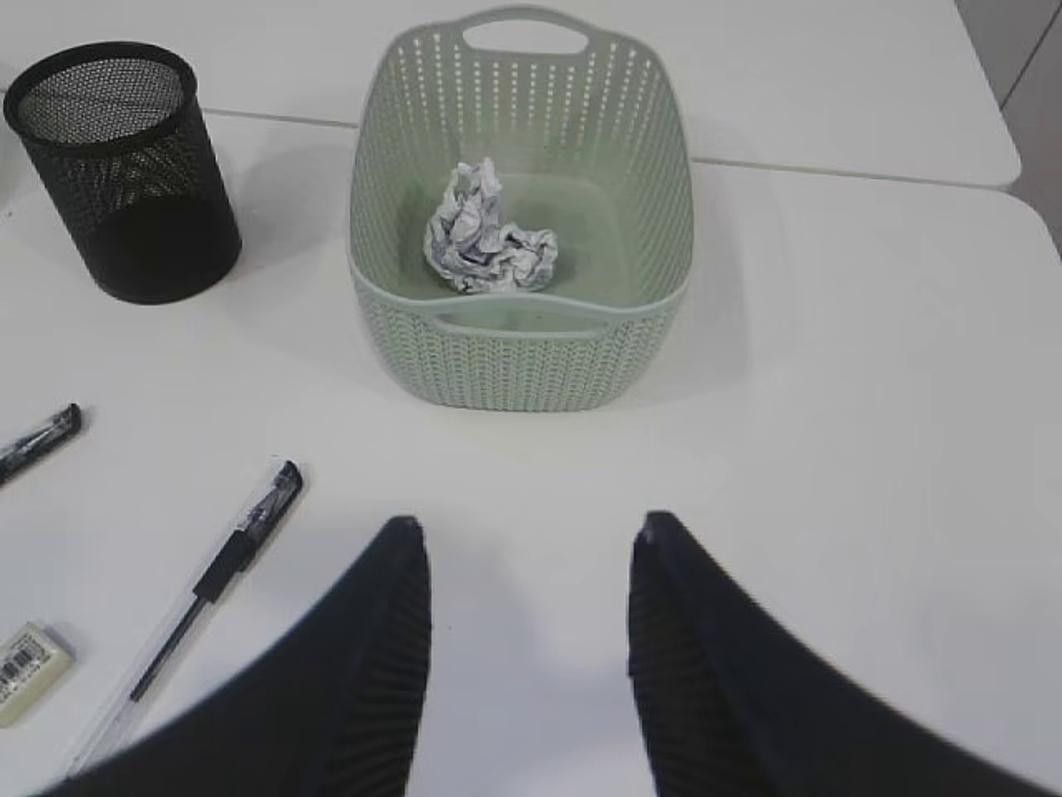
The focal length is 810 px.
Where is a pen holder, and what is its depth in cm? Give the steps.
Location: (105, 117)
Edges: (58, 210), (204, 130)
Size in pixels = √((204 - 58)² + (210 - 130)²) = 166 px
True size ≈ 7.9 cm
Distance from the camera = focal length · true size / size in pixels = 810 · 7.9 / 166 = 38.5 cm
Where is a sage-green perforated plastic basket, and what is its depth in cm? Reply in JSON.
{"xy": [581, 132], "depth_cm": 48.8}
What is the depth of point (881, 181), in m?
0.521
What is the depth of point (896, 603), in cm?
34.9
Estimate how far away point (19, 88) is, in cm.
37.6
